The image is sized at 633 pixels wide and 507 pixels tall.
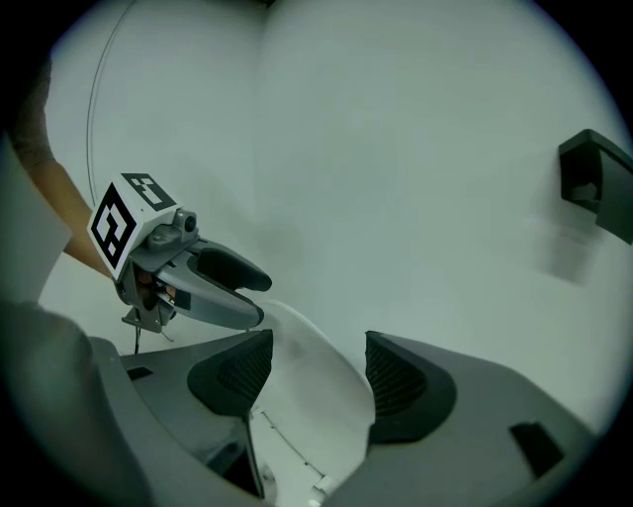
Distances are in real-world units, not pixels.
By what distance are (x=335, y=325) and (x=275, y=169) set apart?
0.67 meters

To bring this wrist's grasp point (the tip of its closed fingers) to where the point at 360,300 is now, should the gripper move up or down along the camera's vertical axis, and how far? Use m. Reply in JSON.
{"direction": "down", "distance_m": 0.085}

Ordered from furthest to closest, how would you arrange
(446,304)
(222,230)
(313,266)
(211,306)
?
(222,230)
(313,266)
(446,304)
(211,306)

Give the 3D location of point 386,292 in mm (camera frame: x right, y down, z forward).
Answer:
(180, 99, 366)

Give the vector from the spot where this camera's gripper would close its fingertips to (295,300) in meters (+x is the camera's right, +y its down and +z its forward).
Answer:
(-0.099, 0.164, 0.582)

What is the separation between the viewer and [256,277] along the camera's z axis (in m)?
0.18

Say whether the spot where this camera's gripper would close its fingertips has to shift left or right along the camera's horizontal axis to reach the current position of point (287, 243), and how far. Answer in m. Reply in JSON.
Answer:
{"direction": "left", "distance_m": 0.120}

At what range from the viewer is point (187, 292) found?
8.7 centimetres

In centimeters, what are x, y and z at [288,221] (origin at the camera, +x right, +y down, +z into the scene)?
(-11.6, -13.3, 58.0)

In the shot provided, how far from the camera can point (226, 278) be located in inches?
6.99

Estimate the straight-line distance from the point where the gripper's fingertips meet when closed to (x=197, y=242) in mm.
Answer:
158

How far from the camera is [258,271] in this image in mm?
185

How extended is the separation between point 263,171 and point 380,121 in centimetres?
54.4

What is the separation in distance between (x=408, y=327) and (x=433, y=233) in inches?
9.75

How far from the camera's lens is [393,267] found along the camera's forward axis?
34.0cm

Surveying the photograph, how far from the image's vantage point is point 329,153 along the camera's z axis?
1.241 ft

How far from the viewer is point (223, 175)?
1.930ft

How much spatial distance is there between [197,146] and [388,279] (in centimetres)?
90.2

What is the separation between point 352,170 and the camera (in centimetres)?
34.8

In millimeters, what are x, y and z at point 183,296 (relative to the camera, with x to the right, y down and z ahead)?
(-99, 31, 86)

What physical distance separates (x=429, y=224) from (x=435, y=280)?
12.3cm

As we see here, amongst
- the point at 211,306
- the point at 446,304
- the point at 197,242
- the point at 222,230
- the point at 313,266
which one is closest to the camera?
the point at 211,306

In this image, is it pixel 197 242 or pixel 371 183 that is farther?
pixel 371 183

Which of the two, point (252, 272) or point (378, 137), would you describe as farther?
point (378, 137)

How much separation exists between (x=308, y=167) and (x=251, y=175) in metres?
0.41

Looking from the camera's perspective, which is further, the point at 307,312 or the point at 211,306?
the point at 307,312

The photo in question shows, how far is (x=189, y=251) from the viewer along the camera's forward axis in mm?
129
